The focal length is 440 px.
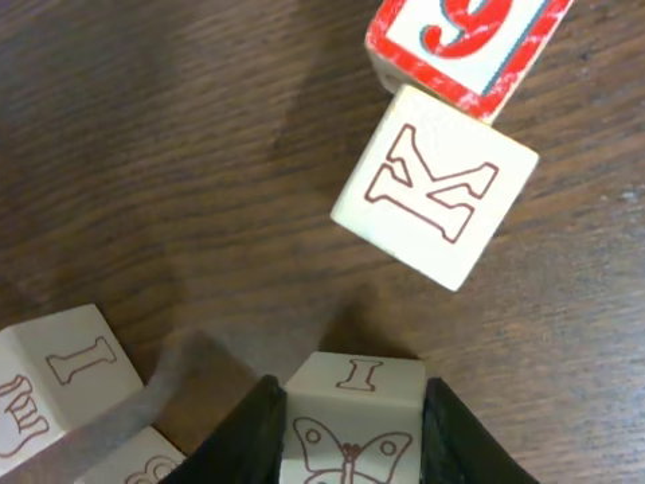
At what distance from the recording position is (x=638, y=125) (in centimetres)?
10.0

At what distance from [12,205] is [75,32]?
5.9 centimetres

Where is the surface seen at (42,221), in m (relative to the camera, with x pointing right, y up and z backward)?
(-0.090, 0.007, -0.146)

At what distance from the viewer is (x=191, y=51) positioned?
129mm

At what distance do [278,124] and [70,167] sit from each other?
7.0cm

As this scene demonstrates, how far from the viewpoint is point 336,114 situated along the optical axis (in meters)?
0.12

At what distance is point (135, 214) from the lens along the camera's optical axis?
5.38 inches

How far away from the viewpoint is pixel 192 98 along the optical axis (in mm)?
130

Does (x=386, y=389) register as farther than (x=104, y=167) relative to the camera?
No

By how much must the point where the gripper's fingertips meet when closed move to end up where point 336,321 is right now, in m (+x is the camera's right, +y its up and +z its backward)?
(-0.002, 0.012, -0.027)

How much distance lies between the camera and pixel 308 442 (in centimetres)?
8.6

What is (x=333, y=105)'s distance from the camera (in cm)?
11.9

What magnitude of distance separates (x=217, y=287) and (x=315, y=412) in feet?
0.19

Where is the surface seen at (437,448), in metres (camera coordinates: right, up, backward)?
(0.020, -0.036, -0.075)

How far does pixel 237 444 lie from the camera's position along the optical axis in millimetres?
66

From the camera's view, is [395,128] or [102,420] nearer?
[395,128]

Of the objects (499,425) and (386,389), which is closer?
(386,389)

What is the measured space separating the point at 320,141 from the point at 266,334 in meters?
0.06

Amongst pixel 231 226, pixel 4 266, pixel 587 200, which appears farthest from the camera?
pixel 4 266

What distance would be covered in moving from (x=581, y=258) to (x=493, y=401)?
43mm

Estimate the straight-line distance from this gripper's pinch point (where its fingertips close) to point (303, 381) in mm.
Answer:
11

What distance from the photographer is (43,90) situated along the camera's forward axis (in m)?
0.14

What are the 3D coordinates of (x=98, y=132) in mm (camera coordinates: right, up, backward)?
(-69, 34, -139)

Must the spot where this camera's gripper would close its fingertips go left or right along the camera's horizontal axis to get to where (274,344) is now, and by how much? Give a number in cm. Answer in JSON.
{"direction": "left", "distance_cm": 1.9}

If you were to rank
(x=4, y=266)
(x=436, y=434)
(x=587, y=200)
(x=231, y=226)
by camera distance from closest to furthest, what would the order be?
1. (x=436, y=434)
2. (x=587, y=200)
3. (x=231, y=226)
4. (x=4, y=266)

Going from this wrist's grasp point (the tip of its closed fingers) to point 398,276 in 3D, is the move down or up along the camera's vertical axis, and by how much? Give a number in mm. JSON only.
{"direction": "up", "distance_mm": 25}

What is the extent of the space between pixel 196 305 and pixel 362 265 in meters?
0.05
